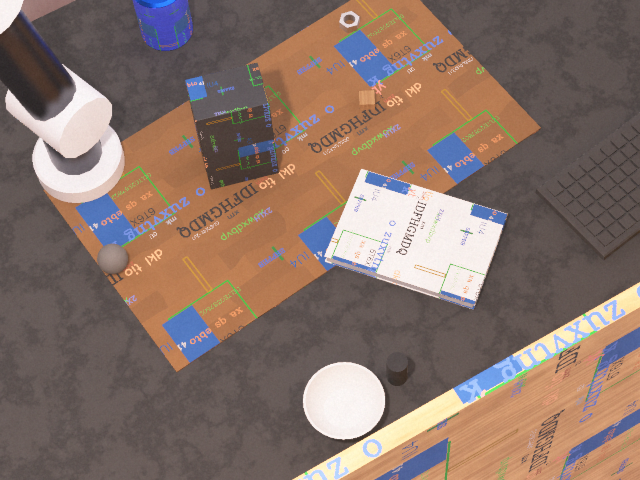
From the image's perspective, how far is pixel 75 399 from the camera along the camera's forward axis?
1821mm

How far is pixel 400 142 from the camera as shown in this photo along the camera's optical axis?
6.460 ft

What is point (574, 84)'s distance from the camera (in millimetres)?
2002

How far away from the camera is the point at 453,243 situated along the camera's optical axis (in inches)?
73.93

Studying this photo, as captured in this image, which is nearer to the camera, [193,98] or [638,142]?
[193,98]

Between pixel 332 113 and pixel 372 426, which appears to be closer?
pixel 372 426

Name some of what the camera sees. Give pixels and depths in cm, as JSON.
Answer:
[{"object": "ball", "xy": [112, 258], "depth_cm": 186.5}, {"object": "box", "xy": [233, 125], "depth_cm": 182.4}]

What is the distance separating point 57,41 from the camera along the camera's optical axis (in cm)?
207.4

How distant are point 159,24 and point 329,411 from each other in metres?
0.59

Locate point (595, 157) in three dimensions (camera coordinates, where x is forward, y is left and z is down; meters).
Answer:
(1.928, -0.366, -0.110)

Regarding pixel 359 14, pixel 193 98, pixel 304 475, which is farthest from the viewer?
pixel 359 14

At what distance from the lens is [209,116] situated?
70.66 inches

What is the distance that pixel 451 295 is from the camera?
6.050ft

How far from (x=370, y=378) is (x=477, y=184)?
0.32m

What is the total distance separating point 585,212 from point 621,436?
0.34 metres

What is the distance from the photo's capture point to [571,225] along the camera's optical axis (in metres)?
1.89

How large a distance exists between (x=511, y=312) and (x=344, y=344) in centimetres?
21.7

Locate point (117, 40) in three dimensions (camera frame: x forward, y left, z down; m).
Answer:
(2.070, 0.289, -0.284)
